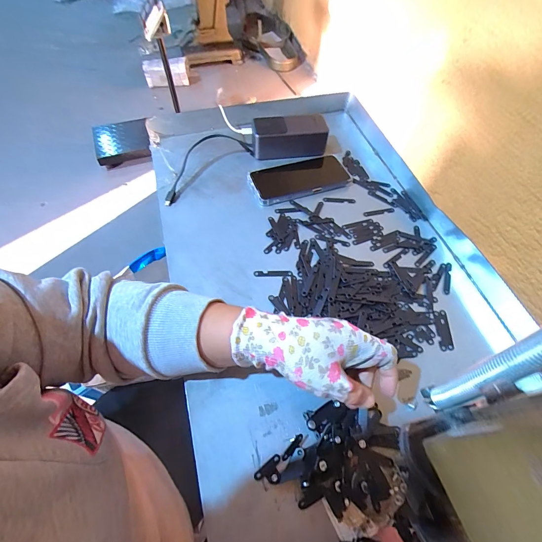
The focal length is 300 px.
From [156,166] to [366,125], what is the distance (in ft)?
1.30

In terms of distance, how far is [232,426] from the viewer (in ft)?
1.03

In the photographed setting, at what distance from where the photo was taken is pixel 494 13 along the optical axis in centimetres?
98.9

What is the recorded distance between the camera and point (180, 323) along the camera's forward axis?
0.28 m

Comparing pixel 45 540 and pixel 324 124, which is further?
pixel 324 124

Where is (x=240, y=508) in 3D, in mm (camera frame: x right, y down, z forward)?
(-28, 216, 275)

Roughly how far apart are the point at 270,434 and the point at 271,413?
0.063 feet

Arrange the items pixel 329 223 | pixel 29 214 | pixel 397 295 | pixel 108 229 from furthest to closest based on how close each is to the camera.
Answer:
pixel 29 214
pixel 108 229
pixel 329 223
pixel 397 295

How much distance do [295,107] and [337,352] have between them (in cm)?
50.9

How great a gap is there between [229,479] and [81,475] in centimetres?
12.6

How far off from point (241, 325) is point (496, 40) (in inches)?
52.78

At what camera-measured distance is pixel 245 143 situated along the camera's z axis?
545 millimetres

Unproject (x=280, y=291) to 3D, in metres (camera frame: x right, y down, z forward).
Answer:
(0.012, 0.027, 0.395)

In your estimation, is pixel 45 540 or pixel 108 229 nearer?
pixel 45 540

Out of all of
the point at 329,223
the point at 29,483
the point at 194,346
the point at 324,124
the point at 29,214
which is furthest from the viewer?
the point at 29,214

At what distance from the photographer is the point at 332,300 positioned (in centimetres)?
38.4

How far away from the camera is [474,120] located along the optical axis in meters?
1.15

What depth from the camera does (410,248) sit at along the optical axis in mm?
440

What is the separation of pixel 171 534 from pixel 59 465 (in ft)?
0.68

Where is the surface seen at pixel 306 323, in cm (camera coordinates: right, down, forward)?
(3.2, 4.8, 27.3)

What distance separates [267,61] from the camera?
2.33 metres

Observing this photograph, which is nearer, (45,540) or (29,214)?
(45,540)

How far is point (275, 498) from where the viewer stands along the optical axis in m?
0.28
